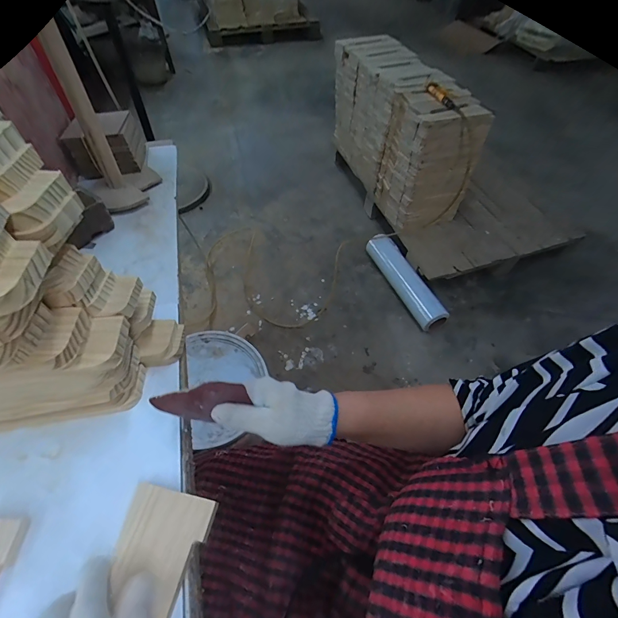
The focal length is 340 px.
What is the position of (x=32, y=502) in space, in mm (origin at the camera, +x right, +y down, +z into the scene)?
(-268, 187, 329)

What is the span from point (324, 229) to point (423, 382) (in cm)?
80.2

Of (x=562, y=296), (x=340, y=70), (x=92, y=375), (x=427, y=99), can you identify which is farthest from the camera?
(x=340, y=70)

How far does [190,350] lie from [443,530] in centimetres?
75.6

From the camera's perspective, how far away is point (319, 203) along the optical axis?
5.386ft

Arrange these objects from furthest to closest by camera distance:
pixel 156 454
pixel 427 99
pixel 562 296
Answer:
pixel 562 296
pixel 427 99
pixel 156 454

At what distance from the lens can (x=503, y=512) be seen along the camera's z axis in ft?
0.688

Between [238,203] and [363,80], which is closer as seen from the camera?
[363,80]

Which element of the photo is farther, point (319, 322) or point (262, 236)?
point (262, 236)

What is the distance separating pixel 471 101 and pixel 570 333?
0.944m

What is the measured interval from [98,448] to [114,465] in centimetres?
2.8

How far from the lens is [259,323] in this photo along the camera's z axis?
1.274 metres

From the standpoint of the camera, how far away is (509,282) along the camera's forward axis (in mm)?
1367

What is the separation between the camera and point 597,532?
0.175 metres

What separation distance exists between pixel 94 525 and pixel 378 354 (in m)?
0.995

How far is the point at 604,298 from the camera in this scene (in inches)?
53.88

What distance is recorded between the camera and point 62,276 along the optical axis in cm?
28.5

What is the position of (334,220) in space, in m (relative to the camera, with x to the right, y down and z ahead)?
(0.120, -0.418, 1.598)

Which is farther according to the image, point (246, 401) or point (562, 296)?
point (562, 296)

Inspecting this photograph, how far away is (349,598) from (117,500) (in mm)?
255

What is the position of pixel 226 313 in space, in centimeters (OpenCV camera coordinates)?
(-32.1, 1.7, 132.0)

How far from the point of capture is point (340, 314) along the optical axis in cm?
127.8

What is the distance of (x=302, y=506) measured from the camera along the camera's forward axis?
427 mm
